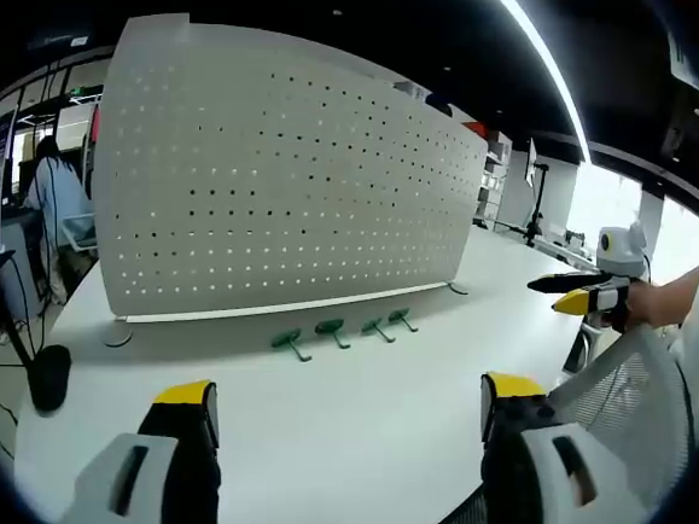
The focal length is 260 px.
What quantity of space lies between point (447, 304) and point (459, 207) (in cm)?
21.7

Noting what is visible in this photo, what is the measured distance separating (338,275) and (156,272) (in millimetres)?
283

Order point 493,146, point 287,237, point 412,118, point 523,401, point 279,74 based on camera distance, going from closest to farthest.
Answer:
point 523,401
point 279,74
point 287,237
point 412,118
point 493,146

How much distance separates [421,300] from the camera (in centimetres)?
51.2

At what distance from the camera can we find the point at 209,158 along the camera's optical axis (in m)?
0.252

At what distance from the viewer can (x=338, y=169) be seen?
1.139 ft

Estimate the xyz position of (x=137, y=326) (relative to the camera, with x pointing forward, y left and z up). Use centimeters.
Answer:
(26.1, 30.2, -9.1)

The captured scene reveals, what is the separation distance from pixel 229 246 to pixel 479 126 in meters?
4.892

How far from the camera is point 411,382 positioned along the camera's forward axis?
288mm

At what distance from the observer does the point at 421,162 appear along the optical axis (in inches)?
16.53

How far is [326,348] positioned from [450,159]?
41.6 cm

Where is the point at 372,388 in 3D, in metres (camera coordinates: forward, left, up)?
(0.272, -0.027, -0.147)

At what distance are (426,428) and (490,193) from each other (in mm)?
4821

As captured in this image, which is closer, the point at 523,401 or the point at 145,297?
the point at 523,401

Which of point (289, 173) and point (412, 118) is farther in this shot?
point (412, 118)

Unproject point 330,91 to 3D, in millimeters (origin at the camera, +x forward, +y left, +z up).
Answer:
(290, 26, 232)

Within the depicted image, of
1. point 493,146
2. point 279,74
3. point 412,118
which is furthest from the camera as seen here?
point 493,146

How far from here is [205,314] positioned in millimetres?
326

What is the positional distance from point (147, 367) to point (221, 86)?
341 mm

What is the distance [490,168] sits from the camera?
3995 millimetres

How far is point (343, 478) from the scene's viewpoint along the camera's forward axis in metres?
0.159

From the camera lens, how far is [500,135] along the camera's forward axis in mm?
3855

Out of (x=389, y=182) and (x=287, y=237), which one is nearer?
(x=287, y=237)
